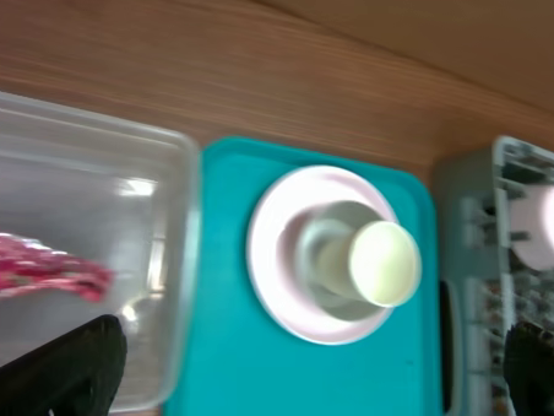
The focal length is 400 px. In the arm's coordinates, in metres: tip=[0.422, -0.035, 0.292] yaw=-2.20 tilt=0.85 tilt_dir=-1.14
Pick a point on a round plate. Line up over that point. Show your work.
Round plate: at (316, 187)
Spot straight below the gripper: (148, 308)
Gap right in the picture: about 0.159 m
Gap up in the picture: about 0.130 m
Picture right, in the arm's axes = (cos(yaw), sin(yaw)) = (cos(-2.20), sin(-2.20)) = (-0.589, -0.808)
Picture up, in the arm's axes = (-sin(yaw), cos(yaw)) = (0.808, -0.589)
Move = gap right * picture right + gap up * picture up = 0.159 * (-0.589, -0.808) + 0.130 * (0.808, -0.589) = (0.011, -0.205) m
New position = tip + move = (0.422, -0.035) + (0.011, -0.205) = (0.433, -0.240) m
Length of the move = sqrt(0.011^2 + (-0.205)^2) = 0.205 m
Already lined up (within 0.02 m)? 0.205 >= 0.02, so no
